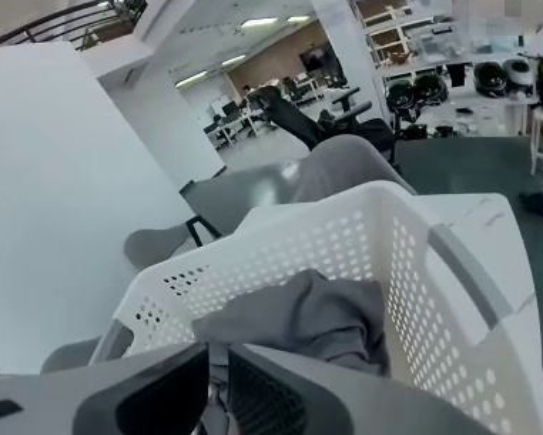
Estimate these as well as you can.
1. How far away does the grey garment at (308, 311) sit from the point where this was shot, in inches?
9.2 in.
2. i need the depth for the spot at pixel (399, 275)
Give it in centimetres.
23.4 cm.
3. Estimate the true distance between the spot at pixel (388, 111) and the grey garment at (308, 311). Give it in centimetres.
246.3 cm.
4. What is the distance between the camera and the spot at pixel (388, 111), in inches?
81.2 in.
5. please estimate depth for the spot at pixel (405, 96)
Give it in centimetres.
190.9 cm.
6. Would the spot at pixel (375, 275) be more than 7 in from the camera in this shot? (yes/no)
Yes.
